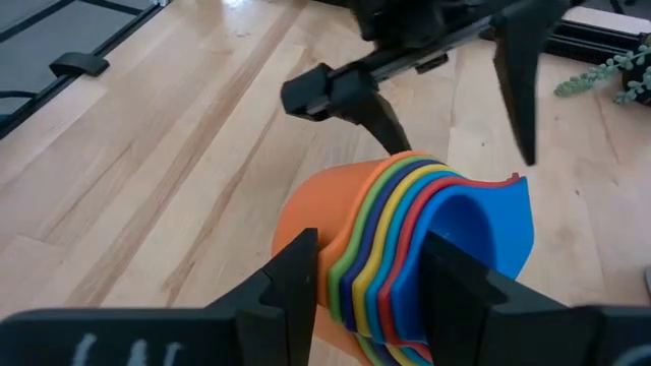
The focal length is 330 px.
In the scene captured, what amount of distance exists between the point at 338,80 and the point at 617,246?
0.976 feet

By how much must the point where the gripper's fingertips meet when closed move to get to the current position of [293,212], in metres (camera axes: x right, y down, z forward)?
(-0.023, -0.008, 0.015)

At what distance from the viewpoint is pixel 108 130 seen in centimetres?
32.7

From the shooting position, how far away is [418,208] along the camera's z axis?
0.09 meters

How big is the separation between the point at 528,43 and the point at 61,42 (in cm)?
229.5

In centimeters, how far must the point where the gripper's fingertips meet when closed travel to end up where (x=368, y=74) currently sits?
12.7

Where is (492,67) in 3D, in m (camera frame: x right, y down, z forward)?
(0.226, -0.159, 0.443)

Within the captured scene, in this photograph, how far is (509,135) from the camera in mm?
367

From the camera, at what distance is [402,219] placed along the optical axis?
9.3 cm

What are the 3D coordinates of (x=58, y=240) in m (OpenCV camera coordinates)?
(-0.210, 0.043, 0.256)

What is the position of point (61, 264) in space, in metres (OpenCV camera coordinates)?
(-0.199, 0.060, 0.246)

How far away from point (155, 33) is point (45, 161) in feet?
0.73

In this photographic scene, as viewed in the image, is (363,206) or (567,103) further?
(567,103)

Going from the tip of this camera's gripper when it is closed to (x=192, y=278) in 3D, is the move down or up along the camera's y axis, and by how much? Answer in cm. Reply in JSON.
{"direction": "down", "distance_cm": 5.2}

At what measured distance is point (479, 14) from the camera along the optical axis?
17.8 cm

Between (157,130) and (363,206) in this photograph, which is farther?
(157,130)

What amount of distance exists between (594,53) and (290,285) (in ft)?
1.91

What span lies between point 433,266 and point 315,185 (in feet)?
0.18

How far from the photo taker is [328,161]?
32.5 centimetres

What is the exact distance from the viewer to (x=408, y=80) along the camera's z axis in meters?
0.41

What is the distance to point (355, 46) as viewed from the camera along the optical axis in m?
0.45

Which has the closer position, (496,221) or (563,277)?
(496,221)

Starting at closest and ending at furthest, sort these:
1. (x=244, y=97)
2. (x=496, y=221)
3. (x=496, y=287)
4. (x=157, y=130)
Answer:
(x=496, y=287) < (x=496, y=221) < (x=157, y=130) < (x=244, y=97)

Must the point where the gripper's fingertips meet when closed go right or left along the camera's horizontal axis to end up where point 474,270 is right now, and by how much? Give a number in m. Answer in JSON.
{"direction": "right", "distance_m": 0.022}

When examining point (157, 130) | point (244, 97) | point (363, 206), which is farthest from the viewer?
point (244, 97)

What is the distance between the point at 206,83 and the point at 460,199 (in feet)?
1.14

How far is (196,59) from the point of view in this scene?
0.40 metres
